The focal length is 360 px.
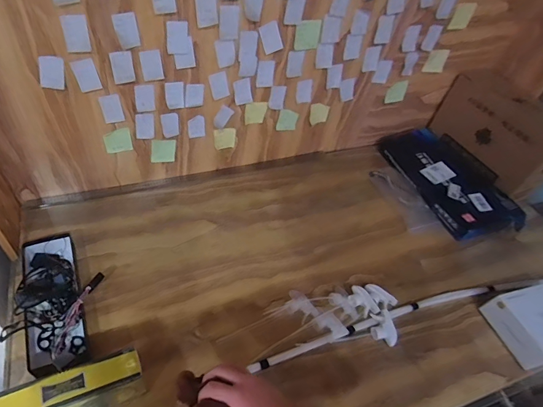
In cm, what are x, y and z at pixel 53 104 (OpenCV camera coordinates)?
(-54.9, -24.9, 83.7)

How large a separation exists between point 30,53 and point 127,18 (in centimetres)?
22.9

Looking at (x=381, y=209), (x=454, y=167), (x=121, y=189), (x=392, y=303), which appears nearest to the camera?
(x=392, y=303)

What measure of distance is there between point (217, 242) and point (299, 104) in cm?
52.1

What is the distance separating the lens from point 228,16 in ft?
2.838

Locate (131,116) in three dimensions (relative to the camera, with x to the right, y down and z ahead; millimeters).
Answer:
(-393, -243, 954)

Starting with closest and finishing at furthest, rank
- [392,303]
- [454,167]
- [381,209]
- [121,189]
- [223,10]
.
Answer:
[223,10] < [392,303] < [121,189] < [381,209] < [454,167]

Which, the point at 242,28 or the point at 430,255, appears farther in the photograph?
the point at 430,255

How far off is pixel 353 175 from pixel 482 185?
44.0 centimetres

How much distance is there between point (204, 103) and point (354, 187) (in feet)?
2.160

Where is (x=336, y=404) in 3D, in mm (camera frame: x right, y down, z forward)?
(146, 465, 842)

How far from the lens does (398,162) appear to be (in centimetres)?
139.4

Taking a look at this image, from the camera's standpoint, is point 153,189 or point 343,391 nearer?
point 343,391

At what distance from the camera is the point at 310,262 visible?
1103 millimetres

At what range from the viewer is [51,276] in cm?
85.8

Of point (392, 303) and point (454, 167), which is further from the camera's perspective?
point (454, 167)

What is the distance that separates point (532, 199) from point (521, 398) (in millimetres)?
929

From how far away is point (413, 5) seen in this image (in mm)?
1077

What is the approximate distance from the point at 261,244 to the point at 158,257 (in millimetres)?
353

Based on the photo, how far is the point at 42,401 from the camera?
58.7cm

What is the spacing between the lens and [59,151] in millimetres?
939

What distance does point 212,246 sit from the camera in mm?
1139

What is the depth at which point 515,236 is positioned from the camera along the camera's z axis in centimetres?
125.4
